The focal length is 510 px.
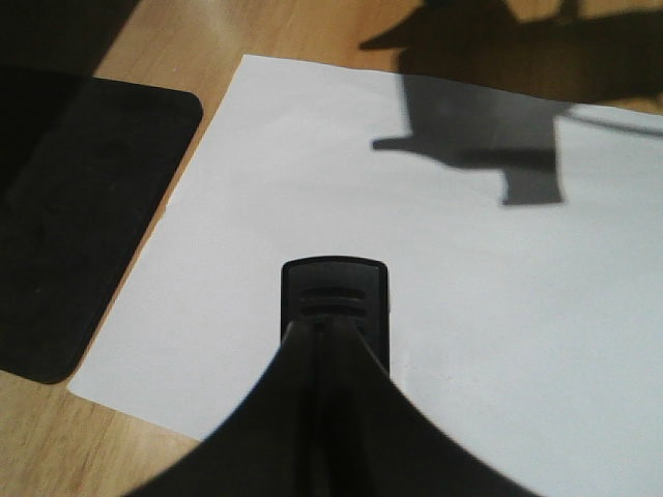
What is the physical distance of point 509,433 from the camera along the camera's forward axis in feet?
0.657

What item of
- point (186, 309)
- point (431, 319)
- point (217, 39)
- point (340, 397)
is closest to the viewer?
point (340, 397)

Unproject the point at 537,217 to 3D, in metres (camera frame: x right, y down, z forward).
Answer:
(0.104, -0.006, 0.241)

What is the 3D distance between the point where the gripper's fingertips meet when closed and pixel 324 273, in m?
0.031

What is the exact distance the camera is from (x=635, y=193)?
239 mm

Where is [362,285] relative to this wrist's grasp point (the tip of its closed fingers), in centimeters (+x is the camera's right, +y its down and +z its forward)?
(1.2, -1.4, 2.3)

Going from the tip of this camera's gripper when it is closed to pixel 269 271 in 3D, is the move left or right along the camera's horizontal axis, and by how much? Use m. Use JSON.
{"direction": "left", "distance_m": 0.024}

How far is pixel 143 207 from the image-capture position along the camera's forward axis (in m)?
0.283

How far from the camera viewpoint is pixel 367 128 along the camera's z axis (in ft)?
0.941

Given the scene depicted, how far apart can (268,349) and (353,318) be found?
0.104 metres

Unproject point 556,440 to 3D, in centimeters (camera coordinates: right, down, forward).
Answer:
(9.2, 8.0, 19.6)

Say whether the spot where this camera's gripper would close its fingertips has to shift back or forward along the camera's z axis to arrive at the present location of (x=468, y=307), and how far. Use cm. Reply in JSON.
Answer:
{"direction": "forward", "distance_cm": 10.6}

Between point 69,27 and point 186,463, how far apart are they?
0.411 m

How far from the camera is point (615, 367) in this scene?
0.671 ft

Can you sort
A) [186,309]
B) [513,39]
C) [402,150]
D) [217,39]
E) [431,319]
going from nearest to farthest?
[431,319] → [186,309] → [402,150] → [513,39] → [217,39]

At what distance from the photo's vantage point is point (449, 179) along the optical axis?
260mm

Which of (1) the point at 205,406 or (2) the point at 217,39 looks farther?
(2) the point at 217,39

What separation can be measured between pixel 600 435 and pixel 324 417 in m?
0.146

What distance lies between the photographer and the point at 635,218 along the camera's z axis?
233 millimetres

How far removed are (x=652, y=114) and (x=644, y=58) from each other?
1.54 inches

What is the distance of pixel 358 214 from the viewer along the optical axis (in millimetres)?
260

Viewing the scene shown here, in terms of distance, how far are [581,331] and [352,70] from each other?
0.193 metres

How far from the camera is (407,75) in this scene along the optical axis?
0.300 meters

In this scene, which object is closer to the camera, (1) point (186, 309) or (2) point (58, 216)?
(1) point (186, 309)

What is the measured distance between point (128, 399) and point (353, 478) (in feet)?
0.673

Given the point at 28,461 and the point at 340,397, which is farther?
the point at 28,461

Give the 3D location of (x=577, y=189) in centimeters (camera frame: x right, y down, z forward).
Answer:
(12.4, -1.9, 24.4)
